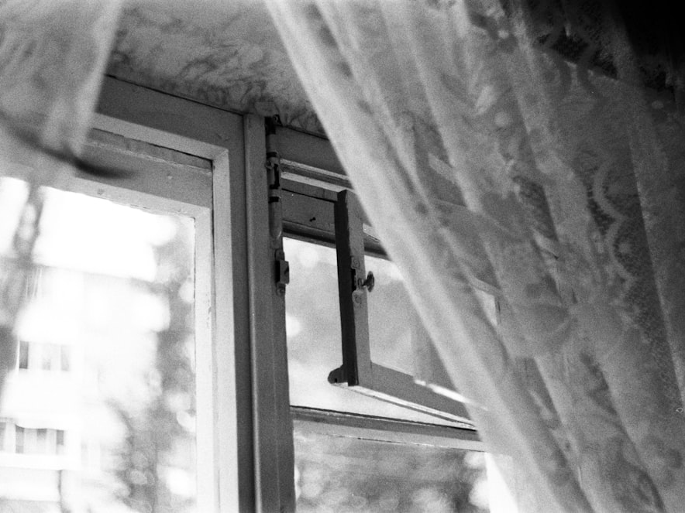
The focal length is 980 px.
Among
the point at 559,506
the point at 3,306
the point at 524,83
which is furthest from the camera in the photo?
the point at 524,83

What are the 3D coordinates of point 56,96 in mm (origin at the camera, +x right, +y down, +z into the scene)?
(-334, -187, 1145)

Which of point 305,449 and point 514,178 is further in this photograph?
point 305,449

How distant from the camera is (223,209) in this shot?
1796 mm

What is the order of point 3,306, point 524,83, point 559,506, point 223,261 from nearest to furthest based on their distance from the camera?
point 3,306
point 559,506
point 524,83
point 223,261

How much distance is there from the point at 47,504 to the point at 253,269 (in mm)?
531

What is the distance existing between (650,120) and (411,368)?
2.14 feet

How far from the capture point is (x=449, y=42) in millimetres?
1470

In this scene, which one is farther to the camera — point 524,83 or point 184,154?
point 184,154

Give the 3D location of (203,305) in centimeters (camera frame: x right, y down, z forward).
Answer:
(-25, 9, 175)

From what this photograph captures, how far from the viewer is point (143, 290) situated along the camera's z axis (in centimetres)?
169

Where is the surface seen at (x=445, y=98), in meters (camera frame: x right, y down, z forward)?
(0.15, -0.23, 1.40)

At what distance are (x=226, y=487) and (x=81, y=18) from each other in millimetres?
777

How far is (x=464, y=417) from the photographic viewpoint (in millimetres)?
1878

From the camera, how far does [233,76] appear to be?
1815mm

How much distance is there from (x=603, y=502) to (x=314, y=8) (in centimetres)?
78

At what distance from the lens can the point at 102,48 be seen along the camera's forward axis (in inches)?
47.2

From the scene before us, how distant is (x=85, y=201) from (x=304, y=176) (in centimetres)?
45

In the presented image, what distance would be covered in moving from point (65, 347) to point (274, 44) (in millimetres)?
644

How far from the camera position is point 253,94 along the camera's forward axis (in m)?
1.86

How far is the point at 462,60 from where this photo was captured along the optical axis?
146 cm

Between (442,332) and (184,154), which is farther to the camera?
(184,154)

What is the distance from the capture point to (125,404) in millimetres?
1578
